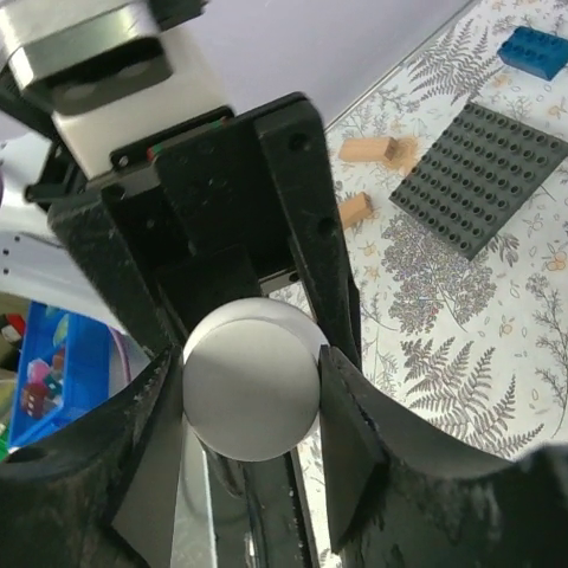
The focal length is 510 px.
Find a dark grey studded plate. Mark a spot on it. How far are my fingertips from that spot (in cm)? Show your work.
Where the fingertips would meet: at (252, 352), depth ≈ 14.9 cm
Dark grey studded plate: at (483, 176), depth ≈ 48.4 cm
Forward = object depth − fingertip depth = 48.4 − 14.9 = 33.5 cm
Right of the fingertips ≈ 21.7 cm
Down from the fingertips ≈ -12.6 cm
Straight-line distance = √(forward² + right² + down²) = √(33.5² + 21.7² + (-12.6)²) = 41.9 cm
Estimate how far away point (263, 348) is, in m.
0.139
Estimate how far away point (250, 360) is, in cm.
14.0
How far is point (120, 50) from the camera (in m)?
0.144
